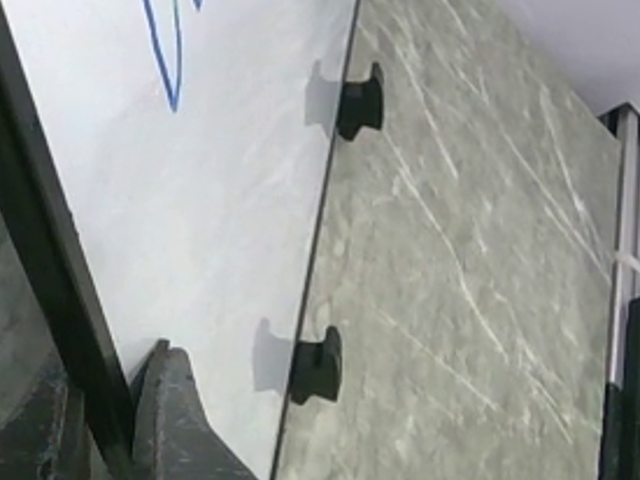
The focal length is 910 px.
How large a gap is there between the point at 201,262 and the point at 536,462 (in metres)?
0.33

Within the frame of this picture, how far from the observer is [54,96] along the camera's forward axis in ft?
0.32

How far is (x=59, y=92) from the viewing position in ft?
0.33

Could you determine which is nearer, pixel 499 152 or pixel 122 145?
pixel 122 145

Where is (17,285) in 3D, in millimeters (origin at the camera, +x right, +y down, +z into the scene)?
(-98, 15, 286)

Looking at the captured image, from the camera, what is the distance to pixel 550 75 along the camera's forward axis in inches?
26.12

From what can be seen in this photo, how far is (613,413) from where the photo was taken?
528mm

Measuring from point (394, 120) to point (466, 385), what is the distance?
0.471 feet

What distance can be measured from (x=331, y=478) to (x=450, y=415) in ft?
0.29

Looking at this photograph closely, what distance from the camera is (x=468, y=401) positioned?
1.442 feet

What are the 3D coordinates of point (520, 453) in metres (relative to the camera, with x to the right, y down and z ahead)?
(0.093, 0.102, 0.452)

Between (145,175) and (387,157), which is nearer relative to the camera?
(145,175)

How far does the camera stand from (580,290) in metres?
0.56

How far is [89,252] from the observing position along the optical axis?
0.361 feet

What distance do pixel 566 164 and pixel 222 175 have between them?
0.47 meters

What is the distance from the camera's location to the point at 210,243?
0.18 meters

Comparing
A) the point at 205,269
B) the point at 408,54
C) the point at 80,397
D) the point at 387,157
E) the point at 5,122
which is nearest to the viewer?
the point at 5,122

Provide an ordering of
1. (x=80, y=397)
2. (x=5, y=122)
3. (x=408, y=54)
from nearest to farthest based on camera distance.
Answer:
(x=5, y=122), (x=80, y=397), (x=408, y=54)

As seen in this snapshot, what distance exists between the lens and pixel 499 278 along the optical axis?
1.653 feet

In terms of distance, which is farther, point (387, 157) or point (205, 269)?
point (387, 157)

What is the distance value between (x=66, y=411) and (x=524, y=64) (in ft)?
1.89

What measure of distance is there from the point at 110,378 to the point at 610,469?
1.422 ft

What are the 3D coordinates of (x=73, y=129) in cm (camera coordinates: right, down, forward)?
(-2.9, -1.3, 10.4)
